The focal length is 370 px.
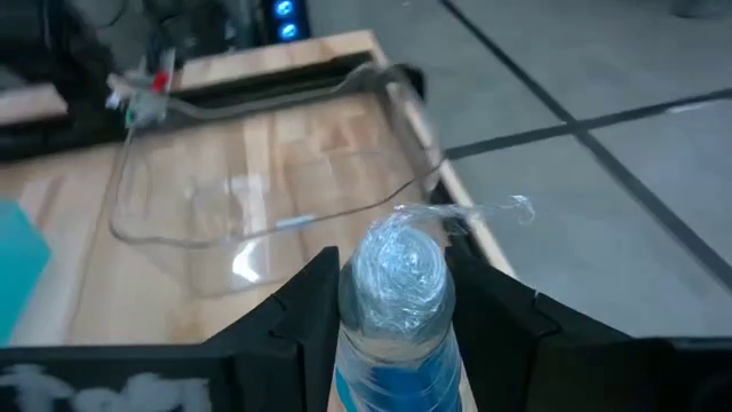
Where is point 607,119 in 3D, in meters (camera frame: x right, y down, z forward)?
(1.143, -0.390, 1.728)

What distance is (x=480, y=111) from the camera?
1.825 meters

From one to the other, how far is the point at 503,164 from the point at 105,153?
56.83 inches

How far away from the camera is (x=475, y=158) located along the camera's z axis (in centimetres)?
160.9

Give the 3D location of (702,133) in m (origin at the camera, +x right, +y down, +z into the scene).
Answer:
(1.497, -0.306, 1.626)

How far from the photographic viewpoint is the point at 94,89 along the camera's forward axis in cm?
44.4

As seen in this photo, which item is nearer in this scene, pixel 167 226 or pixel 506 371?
pixel 506 371

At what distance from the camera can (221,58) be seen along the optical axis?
24.22 inches

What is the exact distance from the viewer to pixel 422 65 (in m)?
2.132

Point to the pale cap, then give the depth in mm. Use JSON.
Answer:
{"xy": [396, 271], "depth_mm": 90}

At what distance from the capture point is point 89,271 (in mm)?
360

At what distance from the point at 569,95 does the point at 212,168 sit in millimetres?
1937

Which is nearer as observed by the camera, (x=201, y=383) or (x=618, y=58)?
(x=201, y=383)

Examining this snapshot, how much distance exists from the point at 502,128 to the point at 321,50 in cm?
133.8

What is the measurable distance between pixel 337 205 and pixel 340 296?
1.002 feet

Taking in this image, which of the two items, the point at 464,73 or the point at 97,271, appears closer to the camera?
the point at 97,271

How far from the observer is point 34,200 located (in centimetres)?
42.6

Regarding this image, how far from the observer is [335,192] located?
408 mm
